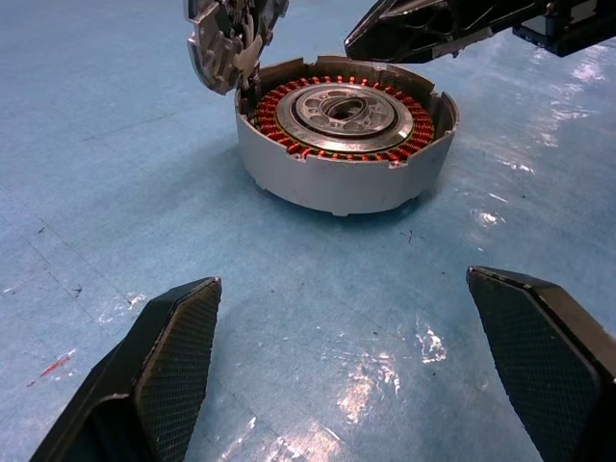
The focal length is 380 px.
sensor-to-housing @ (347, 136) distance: 14.5 centimeters.
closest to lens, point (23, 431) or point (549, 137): Point (23, 431).
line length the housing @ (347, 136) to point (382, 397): 9.2 centimeters.
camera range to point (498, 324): 8.9 centimeters.
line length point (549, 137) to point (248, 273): 19.5 centimeters.
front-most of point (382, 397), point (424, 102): Point (382, 397).
